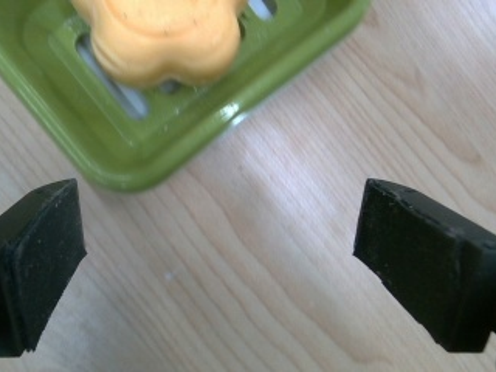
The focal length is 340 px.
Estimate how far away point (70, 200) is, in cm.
9.0
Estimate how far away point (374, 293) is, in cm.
16.1
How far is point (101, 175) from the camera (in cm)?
11.2
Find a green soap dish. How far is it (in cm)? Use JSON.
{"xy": [129, 135], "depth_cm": 13.7}
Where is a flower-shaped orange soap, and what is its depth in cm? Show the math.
Pixel: (163, 41)
Endpoints: (92, 43), (237, 43)
Size in pixels = 237 − 92 = 145 px
Real size ≈ 5.0 cm
Distance = focal length × real size ÷ size in pixels = 340 × 5.0 ÷ 145 = 11.7 cm
